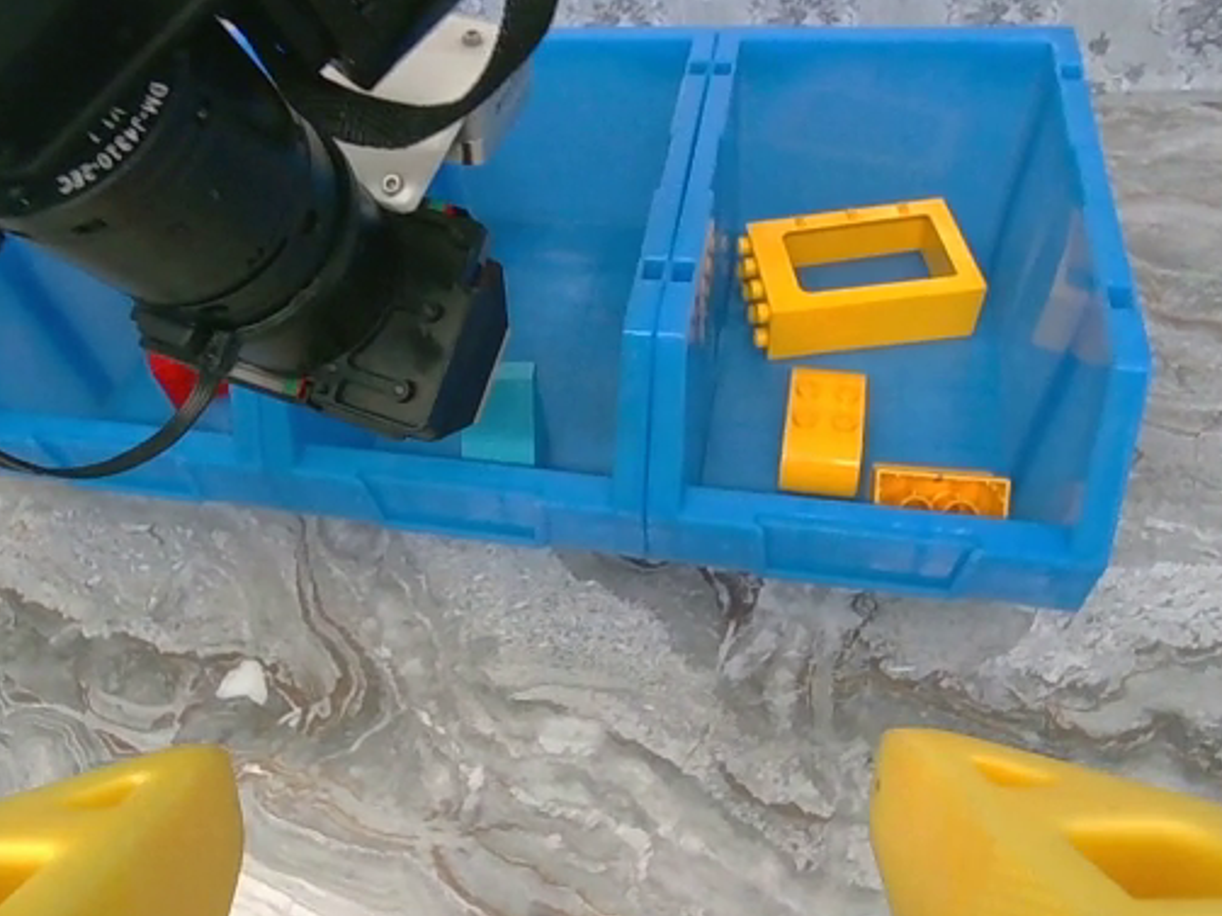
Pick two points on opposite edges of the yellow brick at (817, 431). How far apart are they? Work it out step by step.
Actual span ≈ 3.1 cm
Opposite edges: (785, 428), (862, 436)
Apparent span = √((862 − 785)² + (436 − 428)²) = 77 px
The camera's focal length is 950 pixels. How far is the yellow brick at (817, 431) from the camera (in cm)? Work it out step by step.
Depth = focal length × actual span / apparent span = 950 × 3.1 / 77 = 38.2 cm
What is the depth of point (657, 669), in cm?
36.1
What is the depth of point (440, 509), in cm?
37.3
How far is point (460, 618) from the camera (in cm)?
38.6
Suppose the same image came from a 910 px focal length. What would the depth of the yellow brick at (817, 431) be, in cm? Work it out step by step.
Depth = focal length × actual span / apparent span = 910 × 3.1 / 77 = 36.6 cm
